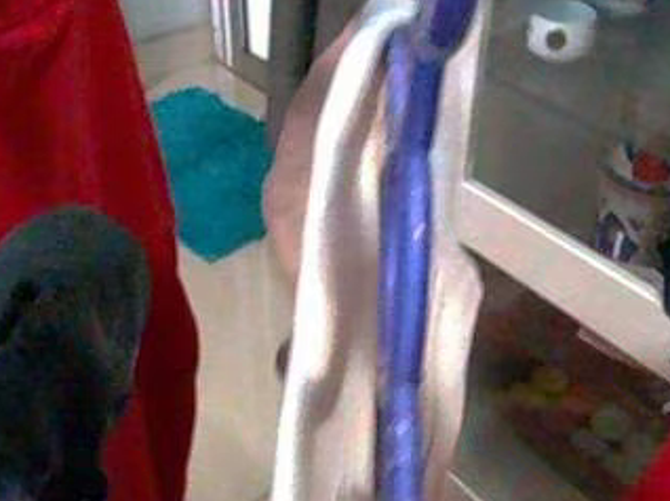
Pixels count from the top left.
What's the depth of the spot at pixel 645,3 in this frame? I need it in centimetres.
Answer:
Estimated at 65.7 centimeters.
What's the depth of the spot at pixel 521,66 in this frame? I need it in centimetres.
Answer:
Estimated at 64.2 centimeters.
What's the depth of the spot at pixel 129,333 in this frame? I need it in centimetres.
Answer:
Estimated at 9.2 centimeters.
What's the depth of the spot at pixel 529,253 in this frame? I need it in centimetres.
Answer:
Estimated at 63.6 centimeters.
What's the depth of the spot at pixel 66,9 in this frame? I need it in centimetres.
Answer:
Estimated at 27.8 centimeters.
What's the depth of the spot at pixel 614,179 in this frame? I need it in centimetres.
Answer:
Estimated at 68.0 centimeters.
